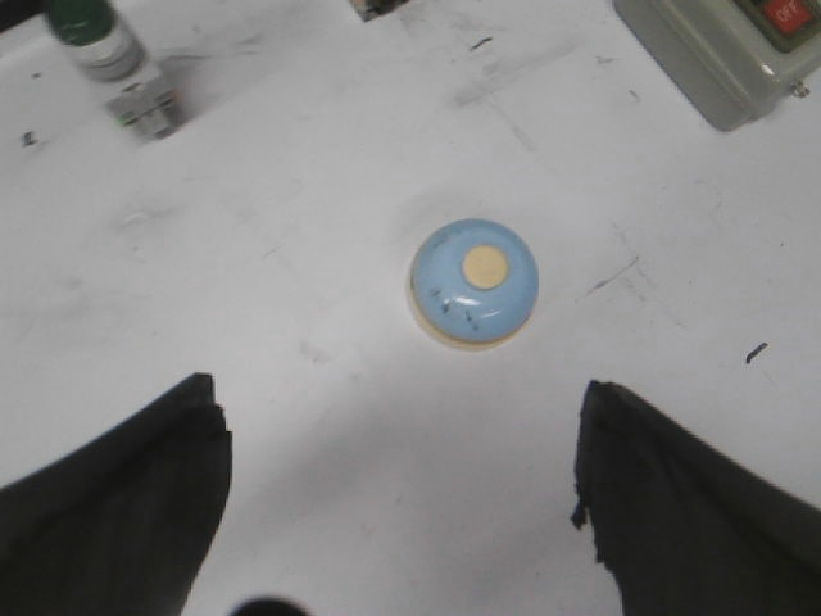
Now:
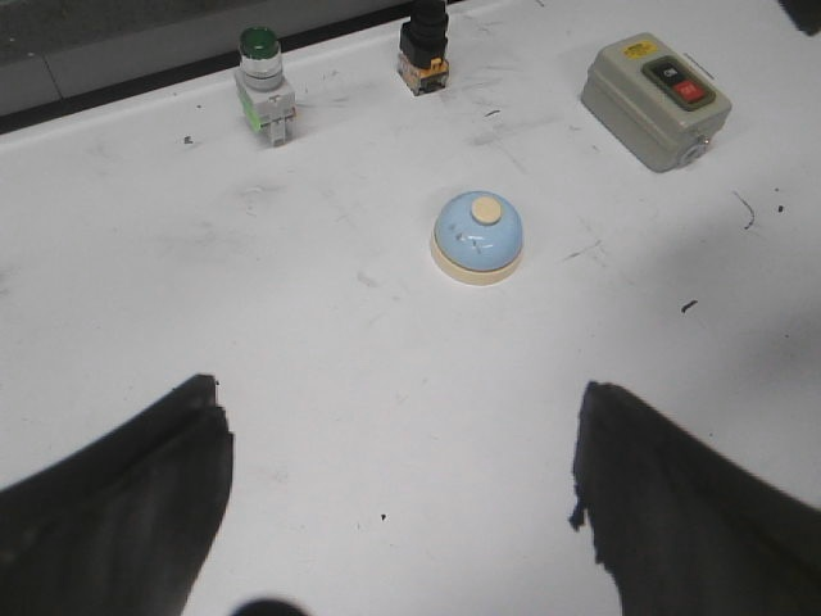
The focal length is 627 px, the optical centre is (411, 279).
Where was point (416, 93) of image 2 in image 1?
[364, 16]
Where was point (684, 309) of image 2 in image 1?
[749, 359]
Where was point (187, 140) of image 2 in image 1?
[29, 139]
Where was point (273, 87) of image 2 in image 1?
[126, 73]
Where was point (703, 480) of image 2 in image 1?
on the gripper
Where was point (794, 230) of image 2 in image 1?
out of view
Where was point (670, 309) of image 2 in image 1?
[729, 360]
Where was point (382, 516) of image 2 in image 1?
out of view
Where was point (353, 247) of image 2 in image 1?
[288, 302]
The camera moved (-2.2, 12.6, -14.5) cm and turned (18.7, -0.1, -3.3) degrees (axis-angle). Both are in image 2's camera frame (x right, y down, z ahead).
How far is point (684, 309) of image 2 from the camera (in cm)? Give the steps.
Match in image 1: (749, 359)
Lens distortion: small
With the camera's turn undone = (749, 359) rotated by (-18.7, 0.1, 3.3) degrees = (775, 607)
Shift in y = 607 - 309 = 298 px
Pixels from centre = 607 - 279 = 328 px
Depth = (focal length * move down - pixels from centre * move ahead) / shift = (627 * 12.6 - 328 * (-14.5)) / 298 = (7900.2 - (-4756)) / 298 = 12656.2 / 298 = 42.5 cm
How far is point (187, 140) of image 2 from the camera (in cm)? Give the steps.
Match in image 1: (29, 139)
Lens distortion: small
With the camera's turn undone = (29, 139) rotated by (-18.7, 0.1, 3.3) degrees = (42, 325)
Shift in y = 325 - 140 = 185 px
Pixels from centre = 325 - 279 = 46 px
Depth = (focal length * move down - pixels from centre * move ahead) / shift = (627 * 12.6 - 46 * (-14.5)) / 185 = (7900.2 - (-667)) / 185 = 8567.2 / 185 = 46.3 cm
